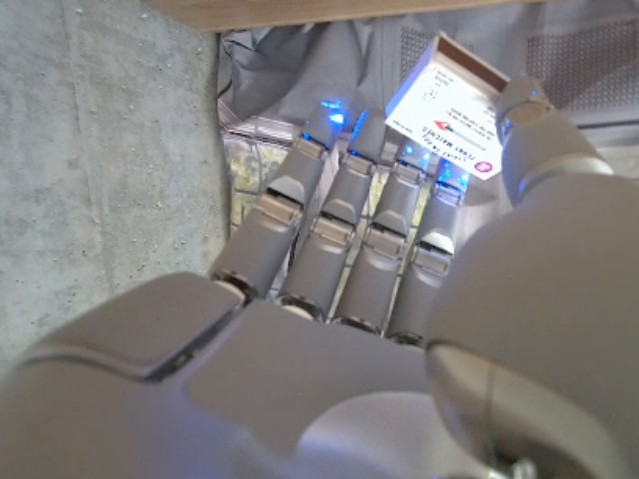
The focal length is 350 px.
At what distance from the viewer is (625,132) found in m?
0.37

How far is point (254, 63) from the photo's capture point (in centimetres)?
61.4

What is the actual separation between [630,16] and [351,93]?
14.83 inches

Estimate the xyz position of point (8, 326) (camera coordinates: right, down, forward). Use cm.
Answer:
(-29.9, 8.0, 40.9)

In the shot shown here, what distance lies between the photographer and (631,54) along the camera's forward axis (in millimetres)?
361

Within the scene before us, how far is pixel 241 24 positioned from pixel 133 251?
0.34m

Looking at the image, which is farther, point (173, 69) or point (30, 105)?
point (173, 69)

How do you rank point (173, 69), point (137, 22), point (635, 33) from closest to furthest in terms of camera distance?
1. point (635, 33)
2. point (137, 22)
3. point (173, 69)

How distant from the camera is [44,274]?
433 mm

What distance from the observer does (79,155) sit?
0.46m

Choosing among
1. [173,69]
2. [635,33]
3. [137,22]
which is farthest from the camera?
[173,69]

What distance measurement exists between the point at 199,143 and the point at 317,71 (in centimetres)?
21.9

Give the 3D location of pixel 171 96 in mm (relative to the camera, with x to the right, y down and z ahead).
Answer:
(-207, -194, 563)

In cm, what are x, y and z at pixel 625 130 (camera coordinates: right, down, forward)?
(37.8, -12.5, 36.8)

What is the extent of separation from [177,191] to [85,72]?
17.1cm

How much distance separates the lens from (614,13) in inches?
14.90

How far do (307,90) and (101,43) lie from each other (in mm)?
250

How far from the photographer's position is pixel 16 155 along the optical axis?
405 mm

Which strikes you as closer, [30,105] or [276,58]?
[30,105]

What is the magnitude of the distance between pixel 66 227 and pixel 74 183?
46 mm

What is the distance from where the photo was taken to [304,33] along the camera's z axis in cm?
57.9

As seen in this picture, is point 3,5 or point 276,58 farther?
point 276,58

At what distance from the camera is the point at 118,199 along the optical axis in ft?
1.64
